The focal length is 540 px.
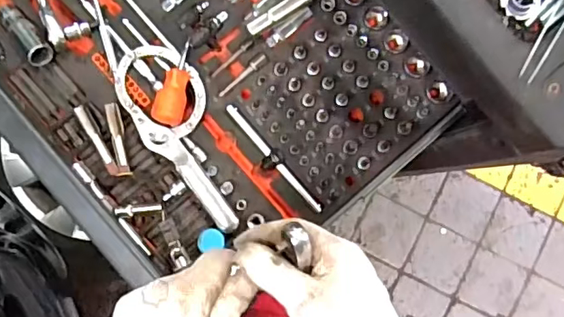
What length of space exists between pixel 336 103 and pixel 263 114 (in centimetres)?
8.3

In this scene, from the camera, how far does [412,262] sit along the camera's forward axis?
1397 millimetres

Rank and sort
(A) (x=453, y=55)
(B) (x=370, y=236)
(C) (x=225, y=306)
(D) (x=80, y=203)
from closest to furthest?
(C) (x=225, y=306), (A) (x=453, y=55), (D) (x=80, y=203), (B) (x=370, y=236)

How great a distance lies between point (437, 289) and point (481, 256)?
14.9cm

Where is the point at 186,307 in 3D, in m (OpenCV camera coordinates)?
(-0.071, 0.110, 0.395)

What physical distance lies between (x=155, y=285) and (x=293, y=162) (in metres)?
0.23

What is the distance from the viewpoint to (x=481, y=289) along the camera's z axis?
1.41 meters

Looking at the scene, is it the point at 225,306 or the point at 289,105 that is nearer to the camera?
the point at 225,306

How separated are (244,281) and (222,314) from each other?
3.0 centimetres

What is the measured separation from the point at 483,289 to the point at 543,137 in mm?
1078

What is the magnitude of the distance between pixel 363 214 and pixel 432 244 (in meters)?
0.20

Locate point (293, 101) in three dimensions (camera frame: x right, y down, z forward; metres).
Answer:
(0.013, -0.065, 0.605)

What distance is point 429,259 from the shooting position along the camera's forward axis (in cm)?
140.0

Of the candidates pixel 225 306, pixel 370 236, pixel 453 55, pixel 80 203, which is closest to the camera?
pixel 225 306

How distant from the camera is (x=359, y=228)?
1384mm

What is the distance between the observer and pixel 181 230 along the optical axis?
0.59 meters

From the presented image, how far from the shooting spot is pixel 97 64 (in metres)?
0.59

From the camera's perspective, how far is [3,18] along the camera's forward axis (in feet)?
1.92

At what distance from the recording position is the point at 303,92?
607 millimetres

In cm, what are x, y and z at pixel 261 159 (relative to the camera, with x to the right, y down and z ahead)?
(-2.4, 0.1, 60.6)

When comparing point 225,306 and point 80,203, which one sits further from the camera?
point 80,203

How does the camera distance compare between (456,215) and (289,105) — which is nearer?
(289,105)

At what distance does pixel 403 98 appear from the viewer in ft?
2.00
